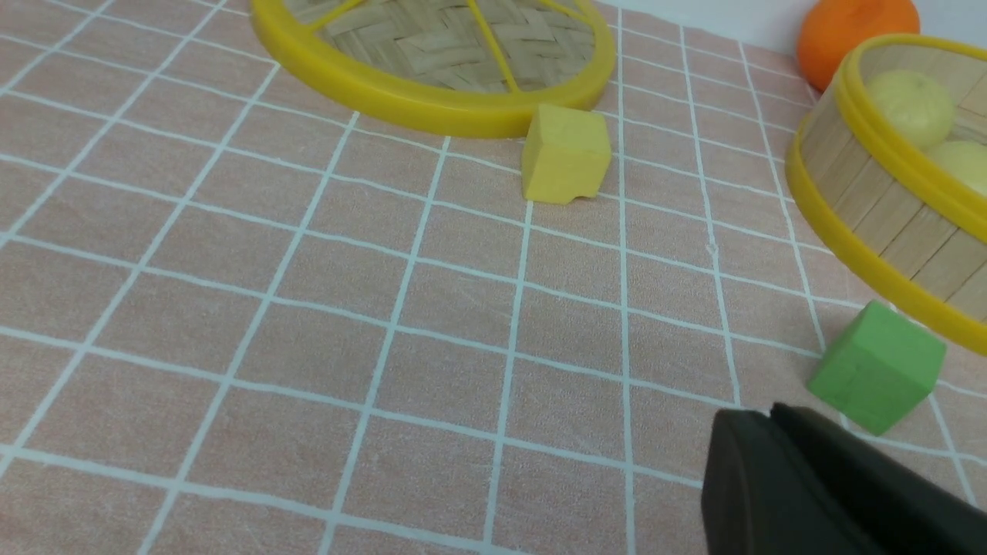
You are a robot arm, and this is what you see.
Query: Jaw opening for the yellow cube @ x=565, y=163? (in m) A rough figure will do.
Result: roughly 0.04 metres
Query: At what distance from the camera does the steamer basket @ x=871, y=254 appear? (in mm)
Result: I'd say 358 millimetres.
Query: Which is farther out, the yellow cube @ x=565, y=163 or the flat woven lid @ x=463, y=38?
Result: The flat woven lid.
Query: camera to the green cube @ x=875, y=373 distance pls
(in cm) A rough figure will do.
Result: It's roughly 28 centimetres from the lens.
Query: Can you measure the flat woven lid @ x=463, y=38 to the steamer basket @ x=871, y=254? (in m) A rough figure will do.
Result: The distance is about 0.24 metres.
